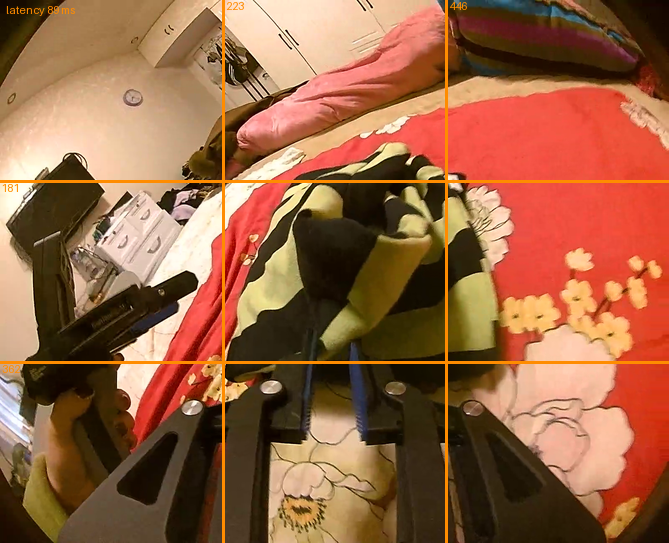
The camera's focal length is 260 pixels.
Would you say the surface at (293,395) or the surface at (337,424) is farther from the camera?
I think the surface at (337,424).

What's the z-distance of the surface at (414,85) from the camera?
The camera is 20.7in from the surface at (414,85).

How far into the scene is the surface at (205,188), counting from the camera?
Its depth is about 74.6in.

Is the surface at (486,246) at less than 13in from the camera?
yes

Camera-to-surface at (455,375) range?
Approximately 5.0in.

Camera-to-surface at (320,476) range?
Looks like 5.2in.

